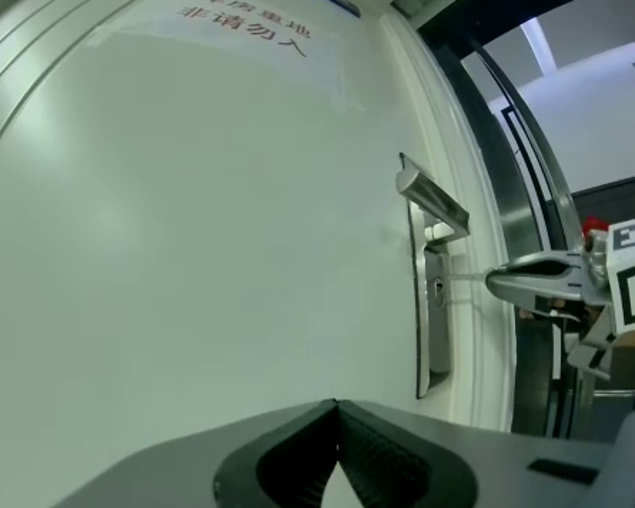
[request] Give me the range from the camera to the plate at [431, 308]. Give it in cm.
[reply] 23.2cm
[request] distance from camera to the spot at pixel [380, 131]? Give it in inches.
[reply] 11.7in
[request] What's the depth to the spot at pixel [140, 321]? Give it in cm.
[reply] 11.0cm
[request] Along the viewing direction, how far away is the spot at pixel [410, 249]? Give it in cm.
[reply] 25.4cm
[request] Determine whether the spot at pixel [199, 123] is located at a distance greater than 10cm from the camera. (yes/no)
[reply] yes
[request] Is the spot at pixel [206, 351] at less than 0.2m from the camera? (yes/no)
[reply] yes
